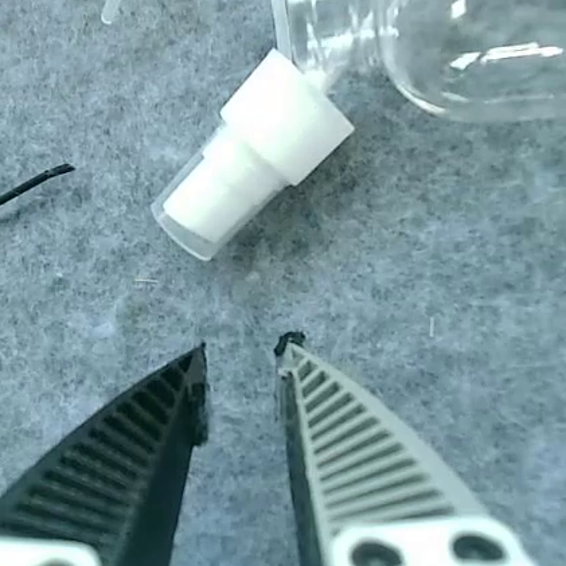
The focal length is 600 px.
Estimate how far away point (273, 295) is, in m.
0.137
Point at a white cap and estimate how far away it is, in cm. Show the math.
Location: (278, 131)
Edge pixels: (169, 234), (316, 87)
Size in pixels = √((316 - 169)² + (234 - 87)²) = 208 px
Physical size ≈ 4.1 cm
Distance from the camera = focal length · physical size / size in pixels = 600 · 4.1 / 208 = 11.8 cm
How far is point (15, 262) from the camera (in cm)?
16.4
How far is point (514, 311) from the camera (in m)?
0.119
